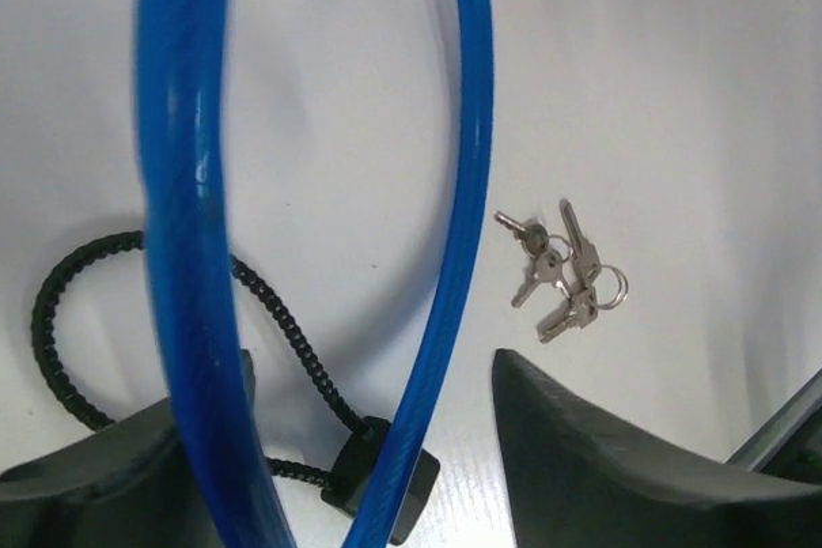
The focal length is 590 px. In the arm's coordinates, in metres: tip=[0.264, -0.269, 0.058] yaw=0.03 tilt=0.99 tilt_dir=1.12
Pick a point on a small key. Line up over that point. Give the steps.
Small key: at (545, 274)
Spot straight below the gripper: (293, 343)
Offset right in the picture: about 0.128 m
Offset up in the picture: about 0.020 m
Picture right, in the arm's axes = (cos(yaw), sin(yaw)) = (cos(0.03), sin(0.03)) = (1.000, 0.030)
Picture up, in the arm's axes = (-sin(yaw), cos(yaw)) = (-0.030, 1.000)
Move = offset right * picture right + offset up * picture up = 0.128 * (1.000, 0.030) + 0.020 * (-0.030, 1.000) = (0.127, 0.024) m
New position = tip + move = (0.264, -0.269) + (0.127, 0.024) = (0.391, -0.245) m
Distance to move = sqrt(0.127^2 + 0.024^2) = 0.129 m
Lined up to begin with (within 0.02 m)? 0.129 >= 0.02, so no
